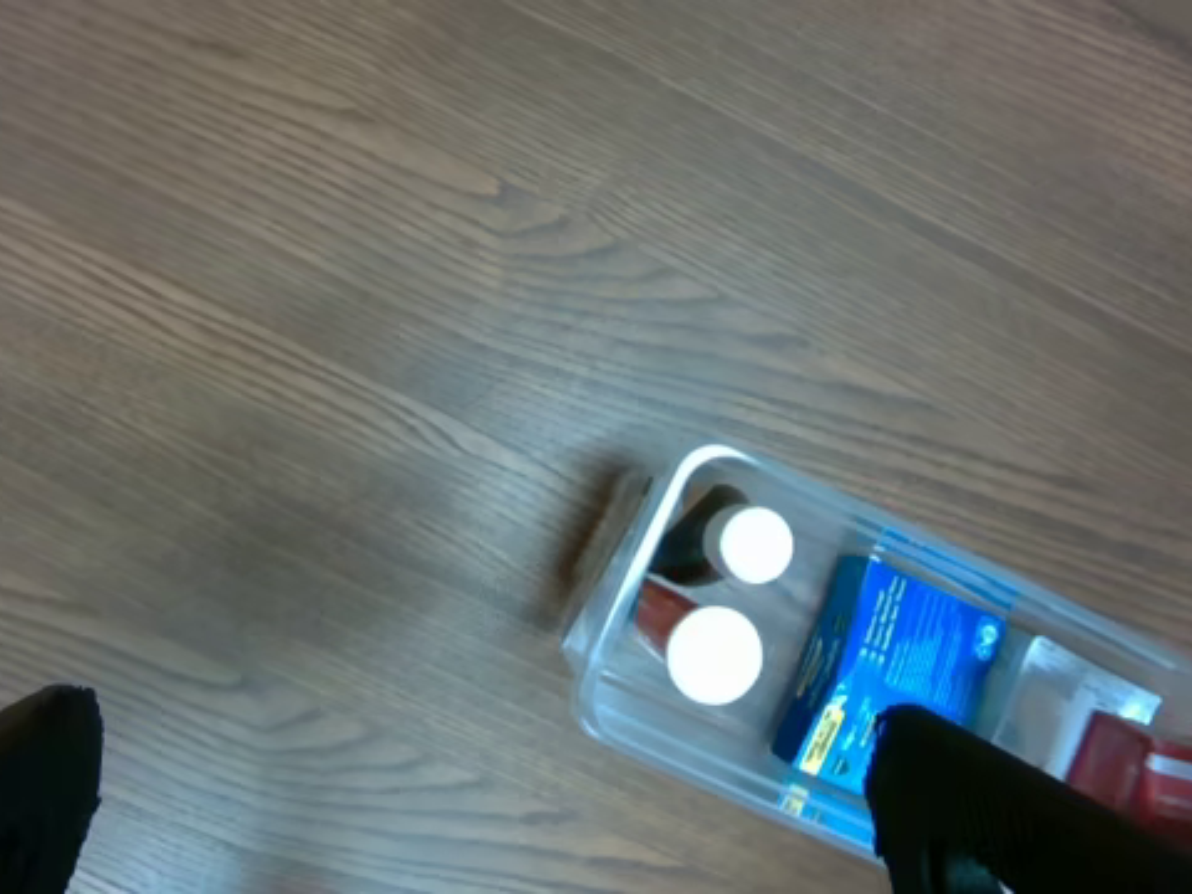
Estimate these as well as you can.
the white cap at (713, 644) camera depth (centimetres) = 28
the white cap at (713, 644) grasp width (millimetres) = 34
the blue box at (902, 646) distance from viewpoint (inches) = 16
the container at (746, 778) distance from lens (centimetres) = 42
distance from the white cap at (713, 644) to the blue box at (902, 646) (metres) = 0.18
